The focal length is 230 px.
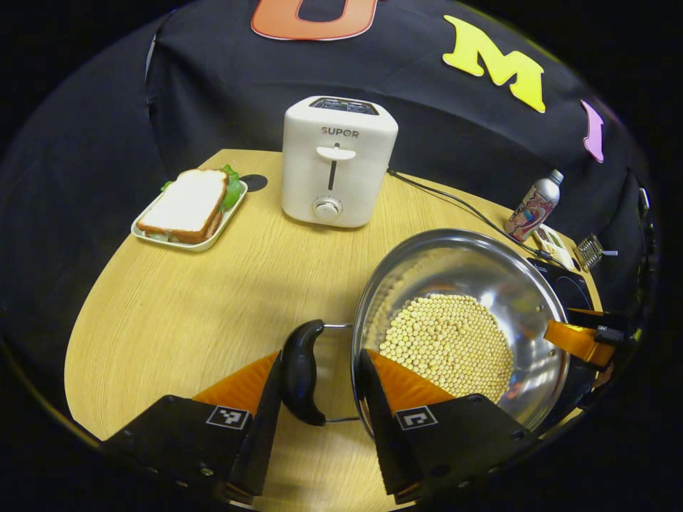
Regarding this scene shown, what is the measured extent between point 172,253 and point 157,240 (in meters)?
0.03

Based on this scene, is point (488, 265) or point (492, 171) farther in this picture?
point (492, 171)

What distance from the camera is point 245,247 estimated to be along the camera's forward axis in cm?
24.5

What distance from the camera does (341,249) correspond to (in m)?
0.27

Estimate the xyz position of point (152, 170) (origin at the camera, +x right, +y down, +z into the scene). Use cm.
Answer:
(-46.5, -24.9, 38.2)

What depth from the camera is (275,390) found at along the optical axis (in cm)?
9.6

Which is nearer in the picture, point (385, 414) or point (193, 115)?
point (385, 414)

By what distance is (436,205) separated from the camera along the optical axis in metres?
0.38

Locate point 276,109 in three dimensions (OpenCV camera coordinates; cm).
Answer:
(-13.7, -36.8, 38.7)

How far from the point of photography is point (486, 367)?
0.18 metres

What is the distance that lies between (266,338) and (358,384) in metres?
0.10

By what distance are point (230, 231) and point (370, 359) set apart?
9.06 inches

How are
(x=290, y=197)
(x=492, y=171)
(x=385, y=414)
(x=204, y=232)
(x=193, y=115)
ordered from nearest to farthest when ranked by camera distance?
(x=385, y=414) < (x=204, y=232) < (x=290, y=197) < (x=193, y=115) < (x=492, y=171)

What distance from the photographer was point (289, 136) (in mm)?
196

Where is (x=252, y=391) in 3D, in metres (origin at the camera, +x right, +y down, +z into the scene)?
(-0.042, 0.075, 0.086)

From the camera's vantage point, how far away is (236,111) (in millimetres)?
376

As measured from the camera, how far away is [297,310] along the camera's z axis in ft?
0.68

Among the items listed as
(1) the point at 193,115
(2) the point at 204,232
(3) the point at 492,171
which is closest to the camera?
(2) the point at 204,232

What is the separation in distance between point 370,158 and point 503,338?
276 mm

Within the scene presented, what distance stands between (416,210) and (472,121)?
0.34 metres

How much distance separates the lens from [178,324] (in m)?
0.17

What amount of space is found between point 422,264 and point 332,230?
0.13m
